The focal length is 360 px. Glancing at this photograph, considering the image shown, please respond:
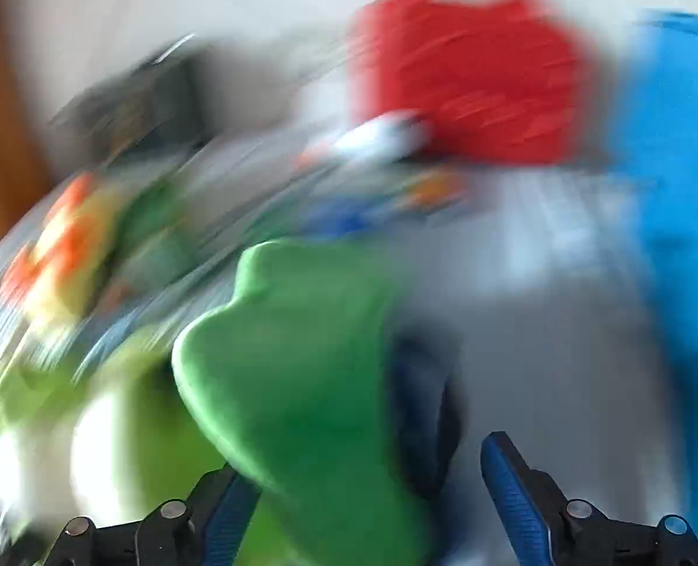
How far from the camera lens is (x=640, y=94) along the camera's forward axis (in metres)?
0.267

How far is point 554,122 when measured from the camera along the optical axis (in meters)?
0.378

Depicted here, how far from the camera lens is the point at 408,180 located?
411mm

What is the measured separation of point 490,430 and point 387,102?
1.230 ft

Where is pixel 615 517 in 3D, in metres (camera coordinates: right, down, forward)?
(0.174, 0.147, 0.150)

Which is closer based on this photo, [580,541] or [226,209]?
[580,541]

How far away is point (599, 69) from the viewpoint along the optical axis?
0.425m

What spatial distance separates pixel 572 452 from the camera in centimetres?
19.1

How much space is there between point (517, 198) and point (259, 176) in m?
0.344

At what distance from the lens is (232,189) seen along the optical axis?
465 mm

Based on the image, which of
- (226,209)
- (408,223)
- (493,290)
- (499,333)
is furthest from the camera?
(226,209)

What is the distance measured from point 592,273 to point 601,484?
221 millimetres

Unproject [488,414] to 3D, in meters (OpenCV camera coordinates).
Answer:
(0.096, 0.088, 0.223)

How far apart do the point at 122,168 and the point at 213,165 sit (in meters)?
0.198

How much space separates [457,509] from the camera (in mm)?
179

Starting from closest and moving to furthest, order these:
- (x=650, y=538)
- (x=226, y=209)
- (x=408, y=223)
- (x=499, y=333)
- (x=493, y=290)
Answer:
(x=650, y=538) < (x=499, y=333) < (x=493, y=290) < (x=408, y=223) < (x=226, y=209)

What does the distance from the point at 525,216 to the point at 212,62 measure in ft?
1.834

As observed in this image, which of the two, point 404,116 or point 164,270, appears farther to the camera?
point 404,116

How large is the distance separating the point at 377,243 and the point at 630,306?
265 mm

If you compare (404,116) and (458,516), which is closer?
(458,516)

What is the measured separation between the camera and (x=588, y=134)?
1.692 feet

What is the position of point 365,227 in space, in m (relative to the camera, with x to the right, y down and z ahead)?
(0.017, -0.058, 0.370)

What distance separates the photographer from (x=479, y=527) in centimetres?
16.9
